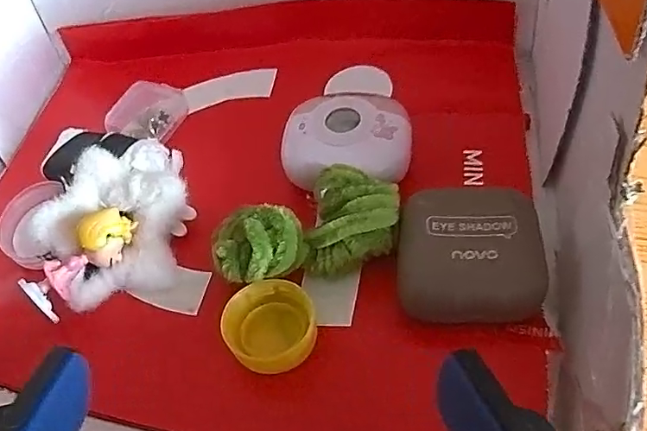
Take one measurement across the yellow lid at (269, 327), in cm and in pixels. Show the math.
Actual span ≈ 3.0 cm
Edge pixels: (224, 340), (315, 314)
Span in the image = √((315 − 224)² + (340 − 314)²) = 95 px
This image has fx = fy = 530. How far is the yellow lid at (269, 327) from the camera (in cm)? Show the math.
Depth = focal length × actual span ÷ span in the image = 530 × 3.0 ÷ 95 = 16.7 cm
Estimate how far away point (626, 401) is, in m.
0.091
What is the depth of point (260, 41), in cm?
26.9
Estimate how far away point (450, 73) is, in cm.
23.2
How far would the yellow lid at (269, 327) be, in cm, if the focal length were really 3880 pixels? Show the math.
Depth = focal length × actual span ÷ span in the image = 3880 × 3.0 ÷ 95 = 122.5 cm
